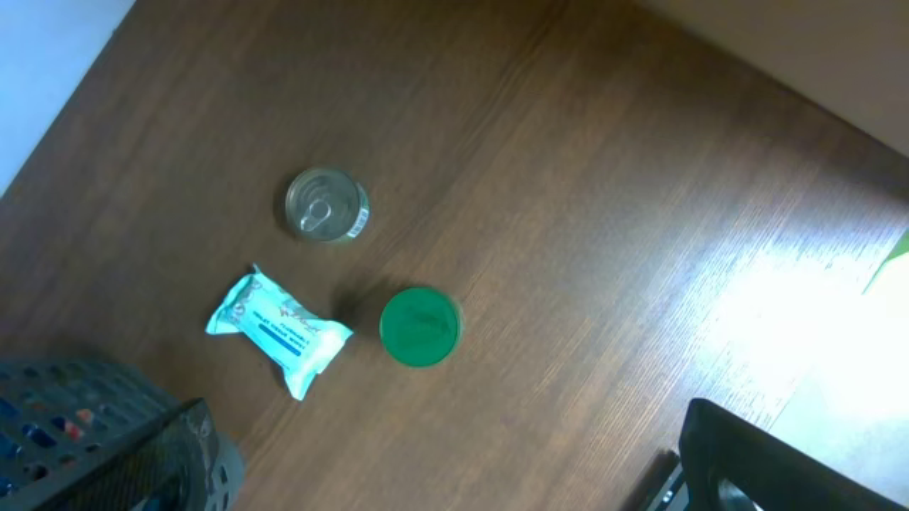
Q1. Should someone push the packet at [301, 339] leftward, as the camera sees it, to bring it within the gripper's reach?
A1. no

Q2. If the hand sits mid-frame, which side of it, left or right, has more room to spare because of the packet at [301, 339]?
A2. right

